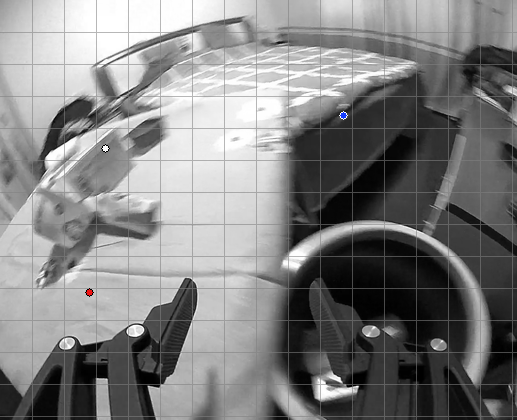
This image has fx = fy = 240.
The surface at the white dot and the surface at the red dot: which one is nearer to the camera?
The surface at the red dot

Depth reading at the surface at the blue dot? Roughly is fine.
837 millimetres

